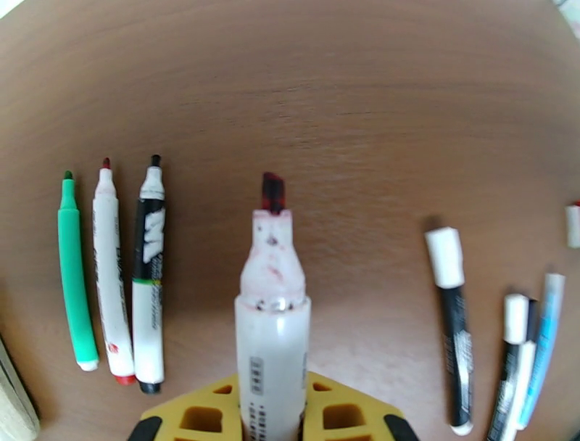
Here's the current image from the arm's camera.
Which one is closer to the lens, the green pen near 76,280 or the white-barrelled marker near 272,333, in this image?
The white-barrelled marker.
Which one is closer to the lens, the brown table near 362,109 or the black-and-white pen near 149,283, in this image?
The black-and-white pen.
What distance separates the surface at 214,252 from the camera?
161 millimetres.
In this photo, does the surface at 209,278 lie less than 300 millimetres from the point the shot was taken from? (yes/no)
Yes.
